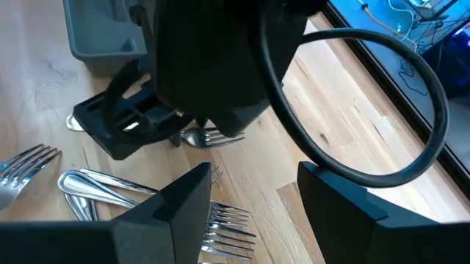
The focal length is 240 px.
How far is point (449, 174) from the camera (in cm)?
39.7
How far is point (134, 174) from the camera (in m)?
0.25
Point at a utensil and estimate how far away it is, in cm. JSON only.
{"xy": [201, 138], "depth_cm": 28.7}
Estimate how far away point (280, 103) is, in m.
0.08
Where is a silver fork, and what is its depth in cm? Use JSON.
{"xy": [23, 166], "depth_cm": 21.8}
